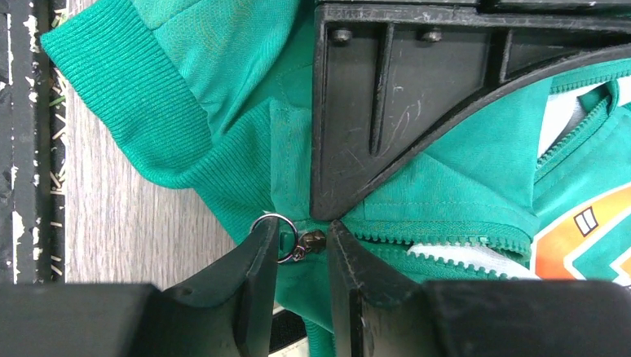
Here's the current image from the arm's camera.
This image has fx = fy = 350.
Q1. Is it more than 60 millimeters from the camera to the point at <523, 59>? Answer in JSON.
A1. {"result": true}

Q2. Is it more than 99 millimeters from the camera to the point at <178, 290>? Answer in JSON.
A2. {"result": false}

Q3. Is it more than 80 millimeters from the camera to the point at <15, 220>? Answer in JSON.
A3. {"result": true}

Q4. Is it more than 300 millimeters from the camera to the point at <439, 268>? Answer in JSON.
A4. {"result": false}

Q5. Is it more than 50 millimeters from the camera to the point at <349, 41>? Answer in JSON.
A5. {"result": true}

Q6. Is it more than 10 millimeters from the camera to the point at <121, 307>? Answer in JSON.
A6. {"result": true}

